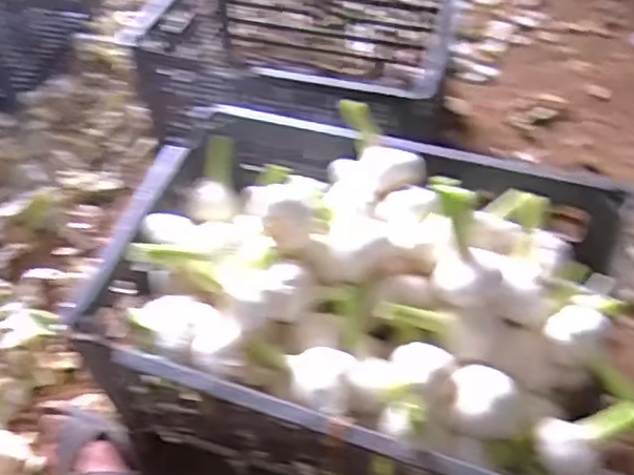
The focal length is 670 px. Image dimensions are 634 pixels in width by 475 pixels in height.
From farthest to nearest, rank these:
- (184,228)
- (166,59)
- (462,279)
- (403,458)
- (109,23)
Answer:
(109,23) > (166,59) > (184,228) > (462,279) > (403,458)

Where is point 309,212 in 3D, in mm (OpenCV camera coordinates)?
(-7, -23, 609)

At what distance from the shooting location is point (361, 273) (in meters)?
0.600

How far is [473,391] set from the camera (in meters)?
0.533

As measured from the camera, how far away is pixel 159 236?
651mm

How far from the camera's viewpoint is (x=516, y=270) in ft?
1.937

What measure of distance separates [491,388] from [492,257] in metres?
0.113

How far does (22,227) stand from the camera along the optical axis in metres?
1.004

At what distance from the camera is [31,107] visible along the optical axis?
3.762 feet

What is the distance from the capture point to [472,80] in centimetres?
118.4

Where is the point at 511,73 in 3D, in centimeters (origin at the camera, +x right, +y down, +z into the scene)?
(34.2, -29.1, 119.2)

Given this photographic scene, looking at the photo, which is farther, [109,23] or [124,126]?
[109,23]

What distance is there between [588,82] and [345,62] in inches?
16.29

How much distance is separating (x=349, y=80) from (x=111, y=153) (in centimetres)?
42.8

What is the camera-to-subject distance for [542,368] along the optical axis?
1.933 ft

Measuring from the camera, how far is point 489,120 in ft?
3.674

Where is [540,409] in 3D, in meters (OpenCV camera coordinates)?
(0.190, 0.146, 0.586)

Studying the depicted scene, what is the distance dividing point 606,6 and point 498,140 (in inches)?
17.06

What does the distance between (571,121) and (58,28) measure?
94.5 centimetres

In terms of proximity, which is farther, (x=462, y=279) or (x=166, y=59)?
(x=166, y=59)

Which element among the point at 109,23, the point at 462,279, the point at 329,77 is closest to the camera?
the point at 462,279

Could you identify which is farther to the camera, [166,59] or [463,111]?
[463,111]

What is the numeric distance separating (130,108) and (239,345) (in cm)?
71.1
